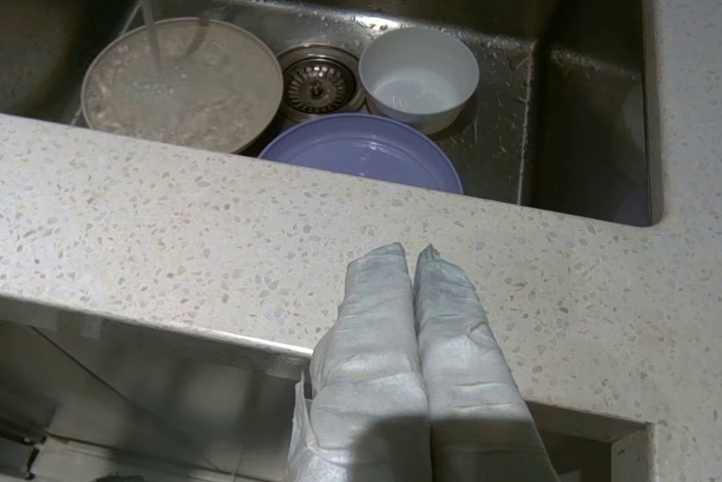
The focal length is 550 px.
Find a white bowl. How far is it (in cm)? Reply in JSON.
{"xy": [417, 65], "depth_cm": 59.5}
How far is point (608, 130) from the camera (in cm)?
36.2
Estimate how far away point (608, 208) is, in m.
0.333
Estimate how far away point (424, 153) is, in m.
0.517
